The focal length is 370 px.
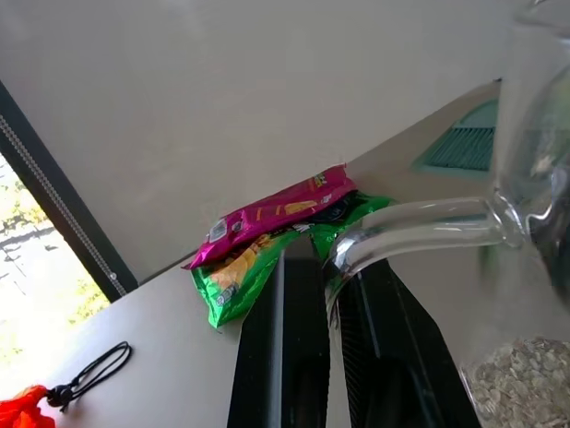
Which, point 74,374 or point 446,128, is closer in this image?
point 74,374

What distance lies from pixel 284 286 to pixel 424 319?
0.027 meters

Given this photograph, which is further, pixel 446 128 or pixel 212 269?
pixel 446 128

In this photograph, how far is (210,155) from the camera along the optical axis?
0.566 metres

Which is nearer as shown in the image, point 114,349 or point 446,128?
point 114,349

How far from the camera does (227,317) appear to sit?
0.309 metres

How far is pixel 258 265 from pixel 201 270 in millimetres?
81

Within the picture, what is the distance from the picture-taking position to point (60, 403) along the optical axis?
10.79 inches

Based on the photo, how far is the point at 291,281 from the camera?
0.229 feet

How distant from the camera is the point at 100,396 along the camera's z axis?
0.276m

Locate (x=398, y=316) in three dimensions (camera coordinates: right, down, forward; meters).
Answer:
(0.021, 0.019, 0.065)

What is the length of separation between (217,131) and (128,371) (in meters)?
0.377

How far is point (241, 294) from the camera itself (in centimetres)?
31.2

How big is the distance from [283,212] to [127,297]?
0.197 meters

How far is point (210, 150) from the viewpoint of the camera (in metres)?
0.566

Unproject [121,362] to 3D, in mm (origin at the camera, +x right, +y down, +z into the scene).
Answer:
(-137, 124, 301)

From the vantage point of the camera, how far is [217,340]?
0.285m

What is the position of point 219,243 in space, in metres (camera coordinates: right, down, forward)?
(-0.066, 0.031, 0.369)

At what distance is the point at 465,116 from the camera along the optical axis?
1.782 ft

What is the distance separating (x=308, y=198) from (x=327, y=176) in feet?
0.189

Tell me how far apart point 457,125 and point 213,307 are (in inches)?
16.64
